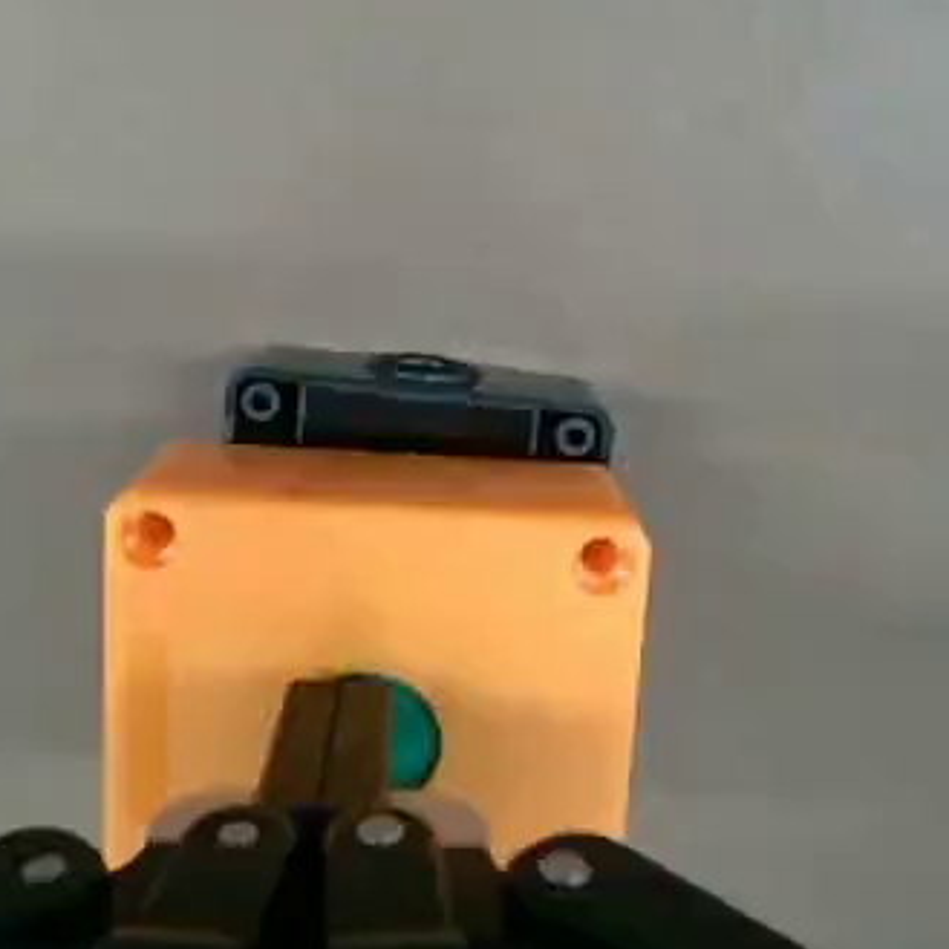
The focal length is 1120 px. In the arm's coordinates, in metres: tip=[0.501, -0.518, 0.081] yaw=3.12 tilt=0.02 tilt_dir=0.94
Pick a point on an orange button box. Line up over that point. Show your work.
Orange button box: at (373, 641)
Going straight down, the gripper lands at: (375, 563)
Gap right in the image: about 0.004 m
Gap up in the image: about 0.013 m, after correcting for the viewing angle (in raw pixels, the point is below the landing spot)
Image right, in the arm's axes = (cos(yaw), sin(yaw)) = (cos(3.12), sin(3.12)) = (-1.000, 0.022)
Image up, in the arm's axes = (-sin(yaw), cos(yaw)) = (-0.022, -1.000)
Move = gap right * image right + gap up * image up = 0.004 * (-1.000, 0.022) + 0.013 * (-0.022, -1.000) = (-0.004, -0.013) m
Goal = tip + move = (0.501, -0.518) + (-0.004, -0.013) = (0.497, -0.531) m
Distance to move = sqrt((-0.004)^2 + (-0.013)^2) = 0.014 m
Lined up to begin with (within 0.02 m)? 0.014 < 0.02, so yes
